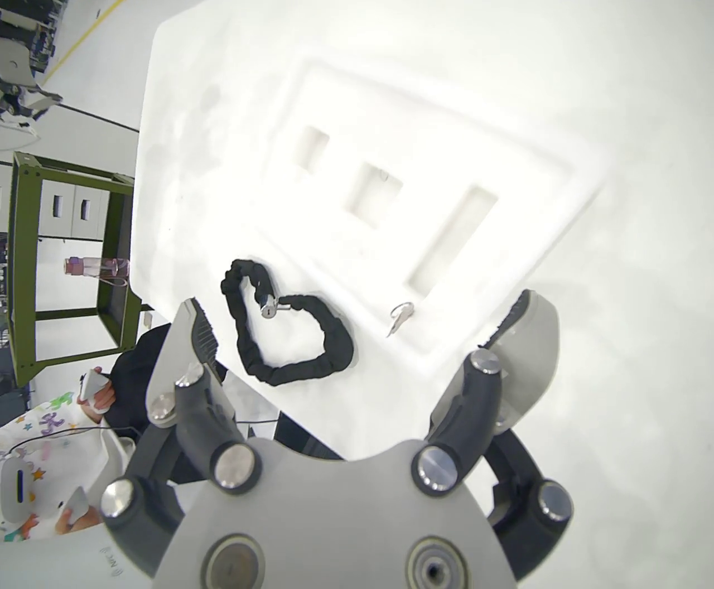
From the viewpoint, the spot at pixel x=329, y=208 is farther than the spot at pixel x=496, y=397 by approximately 219 millimetres.
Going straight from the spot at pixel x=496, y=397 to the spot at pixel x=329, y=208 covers 257 millimetres.
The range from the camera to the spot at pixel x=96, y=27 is 2721 millimetres.
